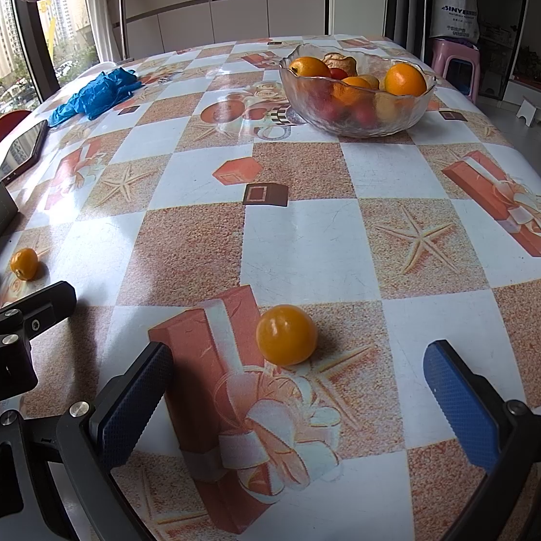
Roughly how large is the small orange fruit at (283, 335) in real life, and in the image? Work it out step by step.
Actual span ~ 2.2 cm
Endpoints: (257, 344), (315, 325)
Span in the image = sqrt((315 - 257)**2 + (344 - 325)**2) = 61 px
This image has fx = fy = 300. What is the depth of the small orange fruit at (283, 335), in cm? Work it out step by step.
Depth = focal length * actual span / span in the image = 300 * 2.2 / 61 = 10.8 cm
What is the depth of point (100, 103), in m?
0.279
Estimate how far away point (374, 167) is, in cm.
18.7
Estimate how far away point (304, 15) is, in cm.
111.5
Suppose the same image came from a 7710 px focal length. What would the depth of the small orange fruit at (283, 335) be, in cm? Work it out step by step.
Depth = focal length * actual span / span in the image = 7710 * 2.2 / 61 = 278.1 cm
